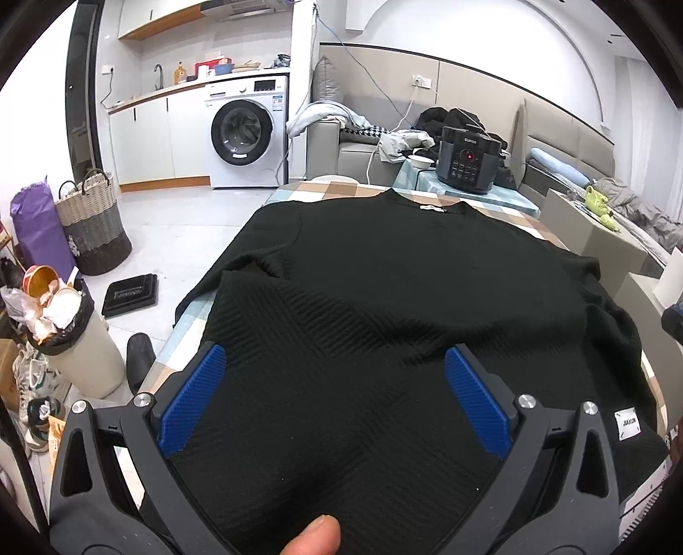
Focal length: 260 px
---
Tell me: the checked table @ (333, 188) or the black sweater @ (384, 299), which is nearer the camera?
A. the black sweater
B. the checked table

A.

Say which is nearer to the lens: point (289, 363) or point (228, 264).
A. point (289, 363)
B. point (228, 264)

A.

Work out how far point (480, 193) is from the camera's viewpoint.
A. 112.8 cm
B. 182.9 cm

A.

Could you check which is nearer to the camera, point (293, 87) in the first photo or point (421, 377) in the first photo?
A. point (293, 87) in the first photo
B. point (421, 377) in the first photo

B.

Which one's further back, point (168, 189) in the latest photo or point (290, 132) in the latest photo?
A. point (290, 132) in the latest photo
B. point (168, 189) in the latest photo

B.

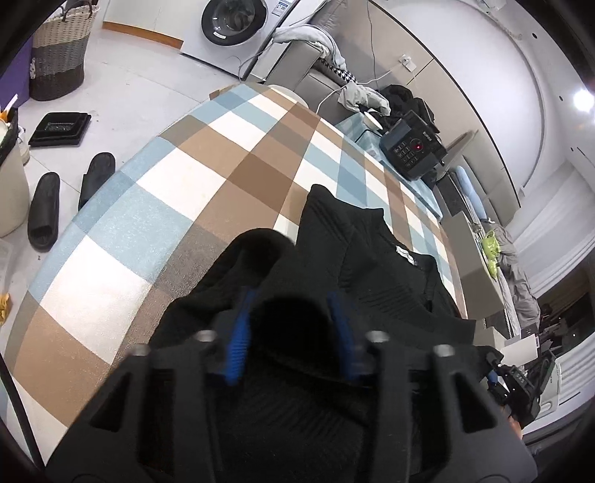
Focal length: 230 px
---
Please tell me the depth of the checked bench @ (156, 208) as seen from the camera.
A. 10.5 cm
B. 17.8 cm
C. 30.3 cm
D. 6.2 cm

B.

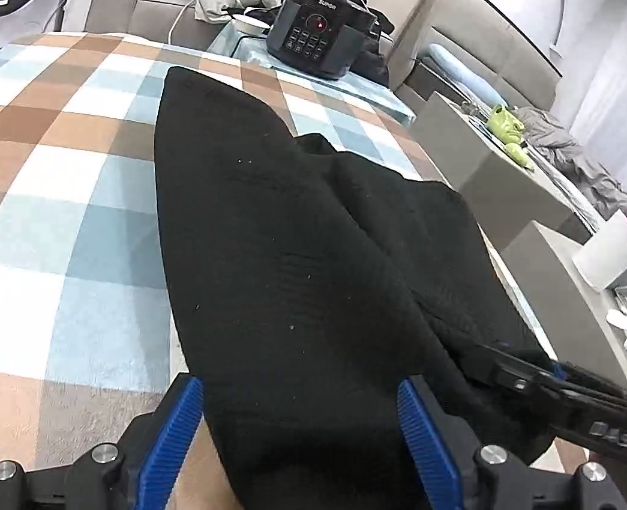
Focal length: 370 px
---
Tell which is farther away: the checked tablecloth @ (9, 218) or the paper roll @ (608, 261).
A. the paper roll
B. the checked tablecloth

A.

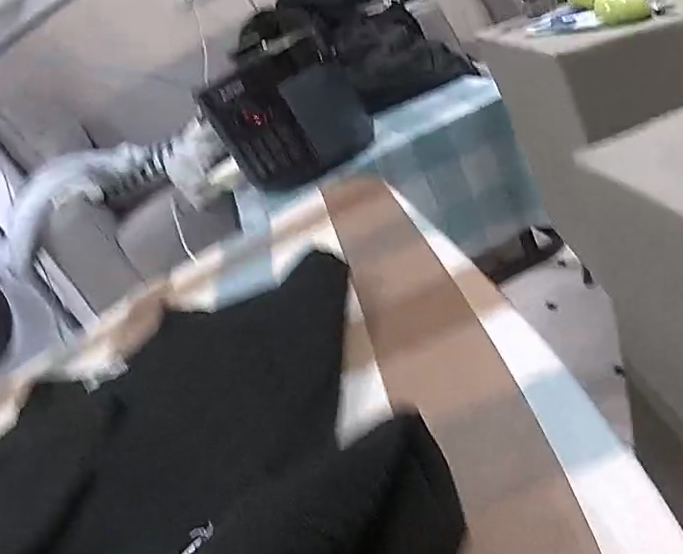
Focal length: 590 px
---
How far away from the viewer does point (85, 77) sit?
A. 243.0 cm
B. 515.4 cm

A.

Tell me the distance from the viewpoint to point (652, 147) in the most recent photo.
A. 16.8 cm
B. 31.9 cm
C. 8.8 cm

B.

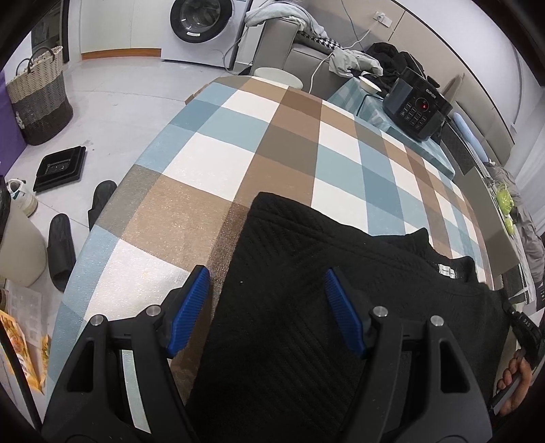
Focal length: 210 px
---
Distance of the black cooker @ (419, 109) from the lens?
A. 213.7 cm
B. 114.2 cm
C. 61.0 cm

C.

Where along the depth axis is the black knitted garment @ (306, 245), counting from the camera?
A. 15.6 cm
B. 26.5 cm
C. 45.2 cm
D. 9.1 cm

A.

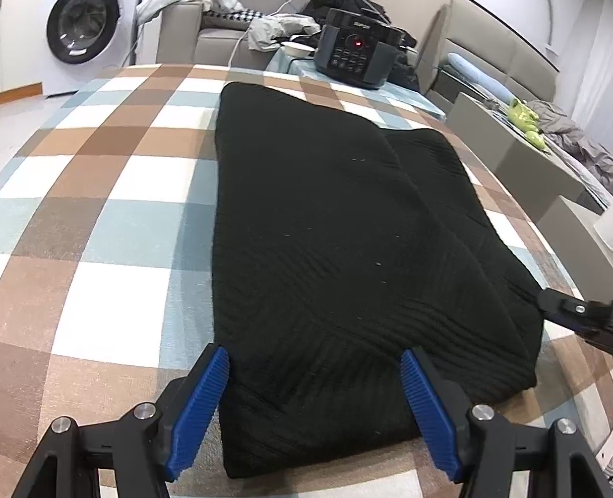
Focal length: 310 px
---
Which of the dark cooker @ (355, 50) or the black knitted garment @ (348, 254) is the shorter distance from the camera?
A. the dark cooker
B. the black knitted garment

B.

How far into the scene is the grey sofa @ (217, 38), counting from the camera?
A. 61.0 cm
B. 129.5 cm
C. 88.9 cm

B.

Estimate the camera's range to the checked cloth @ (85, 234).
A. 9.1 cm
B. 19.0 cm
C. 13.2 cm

B.

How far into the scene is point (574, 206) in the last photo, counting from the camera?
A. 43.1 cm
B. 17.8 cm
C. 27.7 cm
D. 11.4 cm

A.

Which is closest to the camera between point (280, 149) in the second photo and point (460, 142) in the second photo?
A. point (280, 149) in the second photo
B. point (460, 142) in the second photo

A.

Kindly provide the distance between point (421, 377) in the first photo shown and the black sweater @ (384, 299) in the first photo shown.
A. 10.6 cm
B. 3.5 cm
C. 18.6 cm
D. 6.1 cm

A.

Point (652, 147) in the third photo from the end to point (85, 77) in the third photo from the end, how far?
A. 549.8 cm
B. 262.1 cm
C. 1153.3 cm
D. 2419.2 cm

B.

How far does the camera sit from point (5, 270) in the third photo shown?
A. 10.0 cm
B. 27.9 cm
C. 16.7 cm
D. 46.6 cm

C.

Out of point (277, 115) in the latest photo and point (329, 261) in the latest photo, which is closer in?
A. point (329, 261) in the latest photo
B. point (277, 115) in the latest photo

A.

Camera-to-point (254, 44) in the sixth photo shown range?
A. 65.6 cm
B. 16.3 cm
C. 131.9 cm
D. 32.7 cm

C.

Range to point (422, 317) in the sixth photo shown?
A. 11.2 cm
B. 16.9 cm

B.

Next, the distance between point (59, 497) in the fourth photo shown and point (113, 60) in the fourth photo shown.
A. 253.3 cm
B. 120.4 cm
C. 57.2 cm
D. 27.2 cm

A.

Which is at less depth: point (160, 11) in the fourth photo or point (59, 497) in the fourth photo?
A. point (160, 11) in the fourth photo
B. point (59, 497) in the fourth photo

B.

